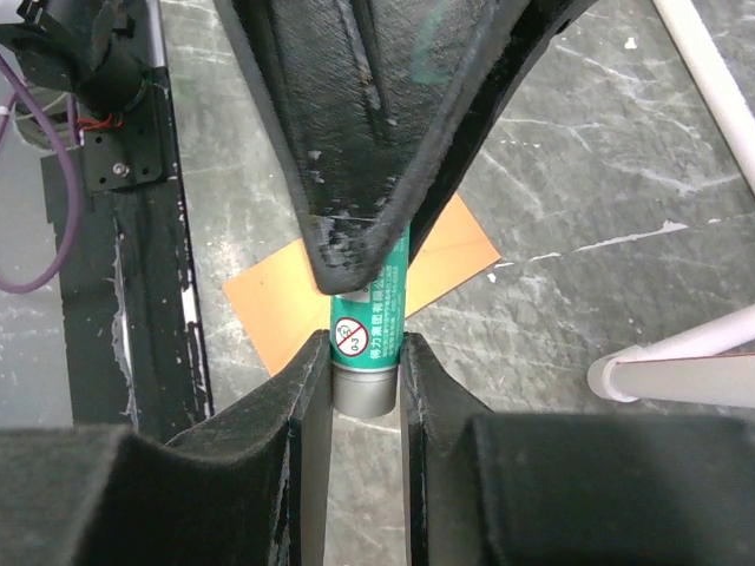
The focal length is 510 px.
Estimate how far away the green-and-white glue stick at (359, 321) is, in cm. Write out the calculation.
Actual size ≈ 1.9 cm
Edges: (330, 320), (404, 324)
Apparent size = sqrt((404 - 330)^2 + (324 - 320)^2) = 74 px
Depth = focal length * actual size / apparent size = 510 * 1.9 / 74 = 13.1 cm
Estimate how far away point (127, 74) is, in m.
0.446
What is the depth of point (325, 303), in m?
0.441
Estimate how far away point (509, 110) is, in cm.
46.9
